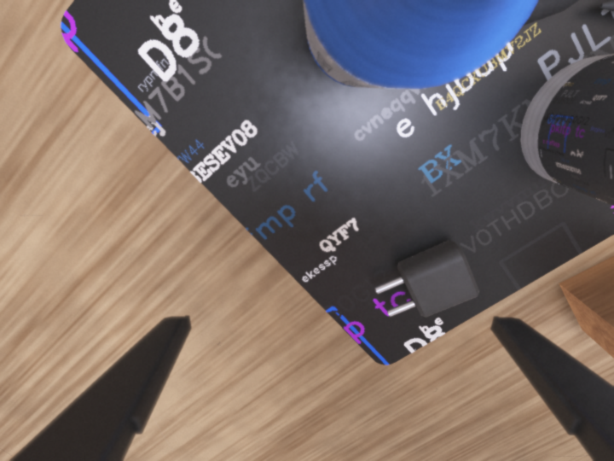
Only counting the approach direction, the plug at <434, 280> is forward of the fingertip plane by 87 mm.
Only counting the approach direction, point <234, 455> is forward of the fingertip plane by 107 mm.
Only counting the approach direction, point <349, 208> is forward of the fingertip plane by 108 mm.
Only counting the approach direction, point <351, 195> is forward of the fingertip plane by 108 mm.
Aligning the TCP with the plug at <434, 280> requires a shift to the right.
